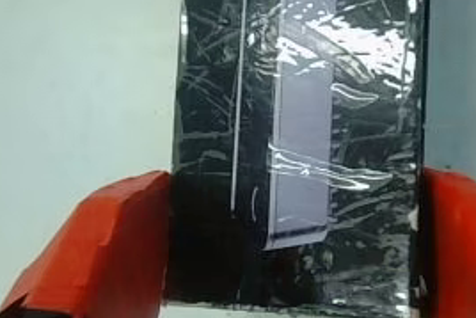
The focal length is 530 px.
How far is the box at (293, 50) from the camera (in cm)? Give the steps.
True size ≈ 5.4 cm
Endpoints: (181, 46), (425, 56)
Apparent size = √((425 - 181)² + (56 - 46)²) = 244 px
Depth = focal length · true size / apparent size = 530 · 5.4 / 244 = 11.7 cm
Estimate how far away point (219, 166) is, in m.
0.12
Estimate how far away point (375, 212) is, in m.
0.10
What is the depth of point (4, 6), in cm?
15.5
